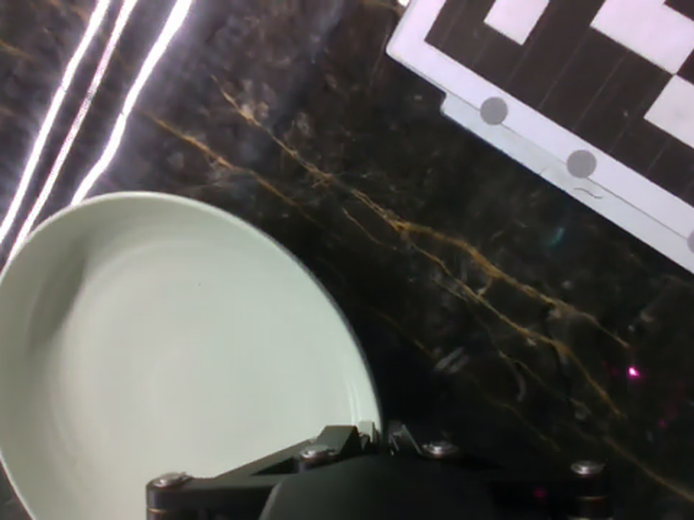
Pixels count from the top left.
> Let me know the depth of the point at 409,379.
27.7 centimetres
> For the point at 502,31 and the point at 44,32, which is farther from the camera?
the point at 44,32
> What depth does the camera see the point at 463,400 at?
27.0 centimetres
> Estimate how far from the lens the point at 443,227 is.
25.9 centimetres
> what is distance of the point at 87,61 to the camera
30.9 centimetres
> How far is the point at 592,266 from me, looking through this camera?
24.0 centimetres
